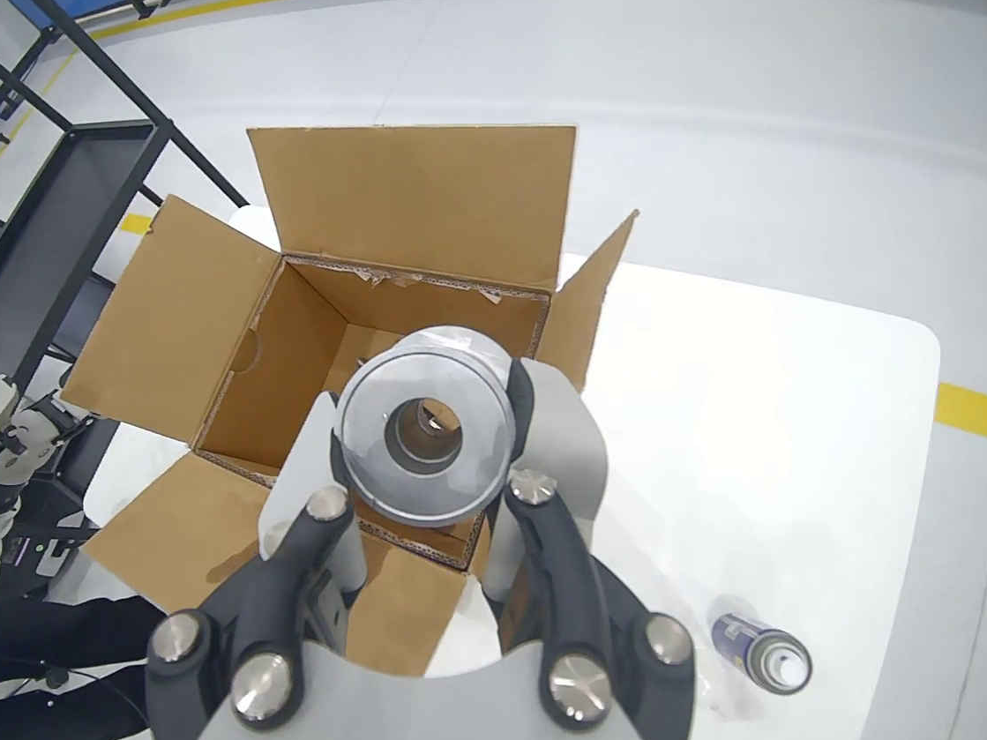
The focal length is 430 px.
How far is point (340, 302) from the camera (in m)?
0.536
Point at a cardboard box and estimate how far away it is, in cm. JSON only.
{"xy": [216, 340], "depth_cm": 43.3}
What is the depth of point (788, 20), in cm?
127.0
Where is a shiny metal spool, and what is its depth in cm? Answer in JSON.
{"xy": [423, 446], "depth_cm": 11.9}
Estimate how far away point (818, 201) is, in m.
1.071
